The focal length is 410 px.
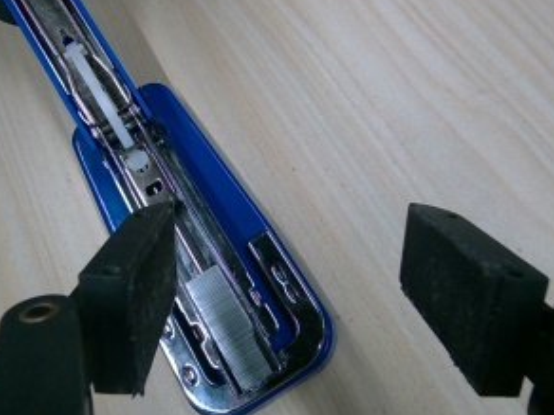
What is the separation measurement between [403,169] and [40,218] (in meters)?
0.154

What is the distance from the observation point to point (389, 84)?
17.7 centimetres

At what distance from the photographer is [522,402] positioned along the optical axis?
135 mm

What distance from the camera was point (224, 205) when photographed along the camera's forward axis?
15.6cm

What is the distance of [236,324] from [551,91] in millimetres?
153

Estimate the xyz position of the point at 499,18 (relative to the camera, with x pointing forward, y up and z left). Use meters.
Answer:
(0.181, 0.082, -0.095)

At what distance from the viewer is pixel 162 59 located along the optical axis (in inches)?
7.48

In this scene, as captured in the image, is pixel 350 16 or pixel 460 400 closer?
pixel 460 400

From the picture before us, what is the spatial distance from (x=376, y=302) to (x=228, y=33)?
136 millimetres

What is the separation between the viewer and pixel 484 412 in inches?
5.54

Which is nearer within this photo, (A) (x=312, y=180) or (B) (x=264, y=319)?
(B) (x=264, y=319)

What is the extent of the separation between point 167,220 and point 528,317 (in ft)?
0.228

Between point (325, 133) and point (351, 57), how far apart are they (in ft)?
0.125

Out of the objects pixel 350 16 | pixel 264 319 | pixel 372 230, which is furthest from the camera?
pixel 350 16

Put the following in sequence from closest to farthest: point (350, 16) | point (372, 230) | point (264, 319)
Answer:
1. point (264, 319)
2. point (372, 230)
3. point (350, 16)

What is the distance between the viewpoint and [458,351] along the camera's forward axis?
0.078 m

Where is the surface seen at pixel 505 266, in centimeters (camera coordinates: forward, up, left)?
(7.1, -1.0, -3.8)

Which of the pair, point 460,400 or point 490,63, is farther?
point 490,63

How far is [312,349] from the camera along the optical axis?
0.138 meters

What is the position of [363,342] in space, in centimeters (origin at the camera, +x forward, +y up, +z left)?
(14.9, -4.8, -3.1)

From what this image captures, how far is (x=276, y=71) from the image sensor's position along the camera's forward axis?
0.183 meters

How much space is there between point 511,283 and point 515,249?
9.9 cm

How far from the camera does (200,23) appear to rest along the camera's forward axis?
0.637 ft
